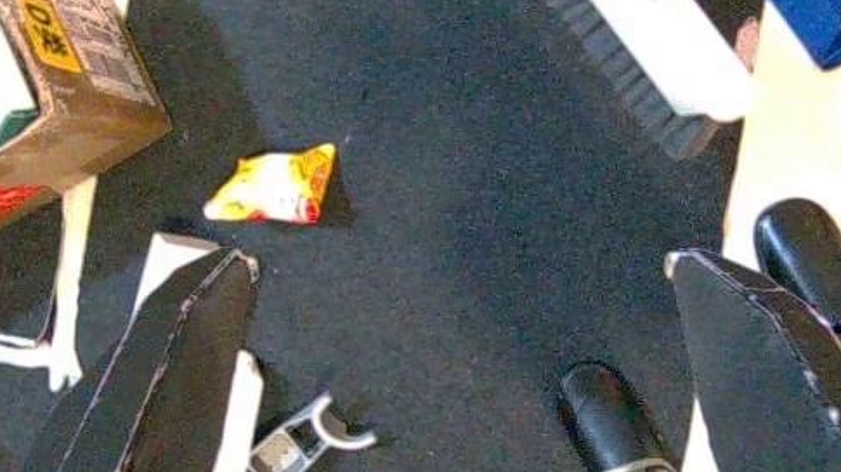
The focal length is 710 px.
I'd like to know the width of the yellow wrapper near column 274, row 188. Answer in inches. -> 2.5 in
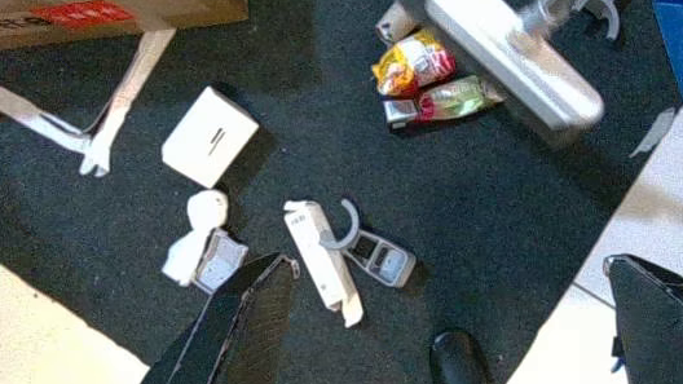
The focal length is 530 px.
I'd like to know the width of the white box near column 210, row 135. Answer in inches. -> 4.2 in
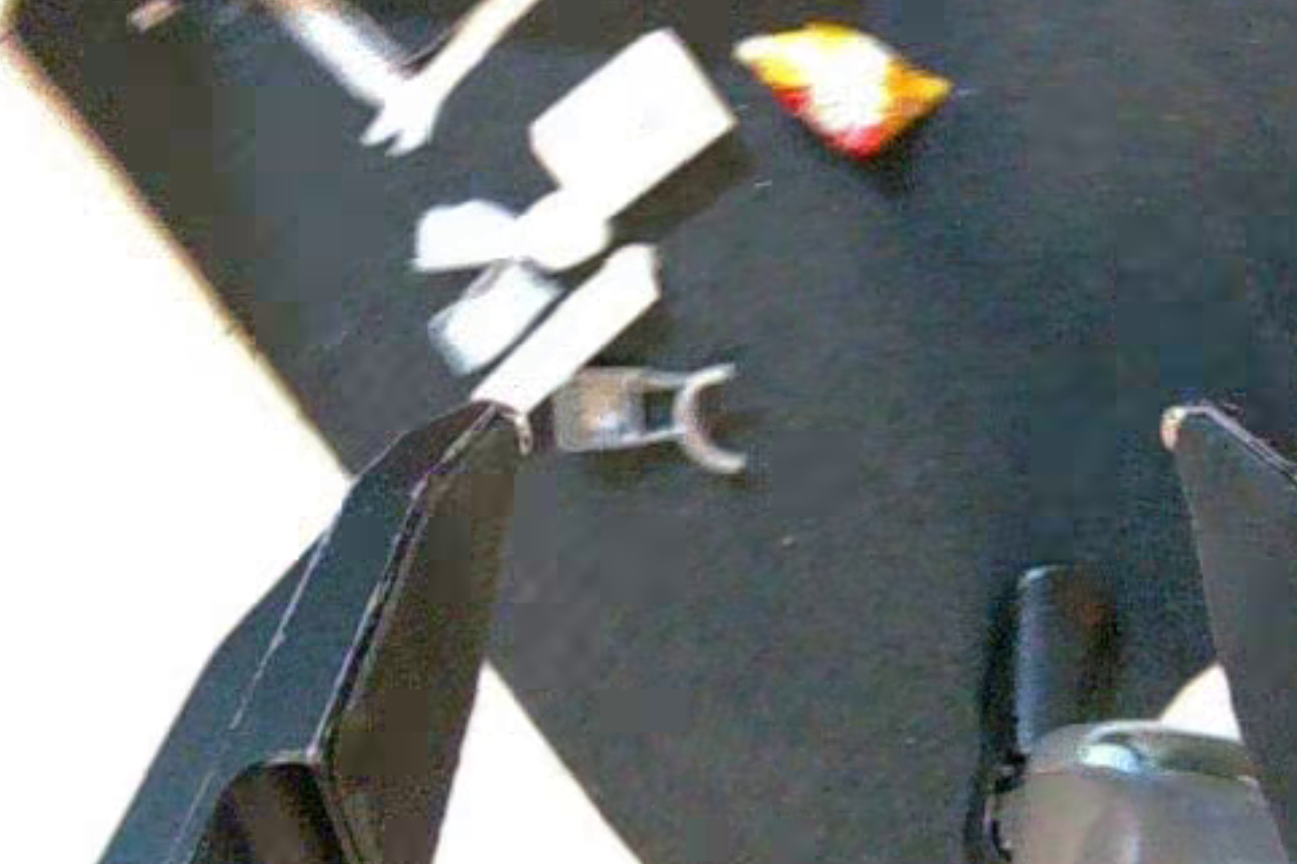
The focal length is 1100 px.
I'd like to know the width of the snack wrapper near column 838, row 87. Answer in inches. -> 2.8 in
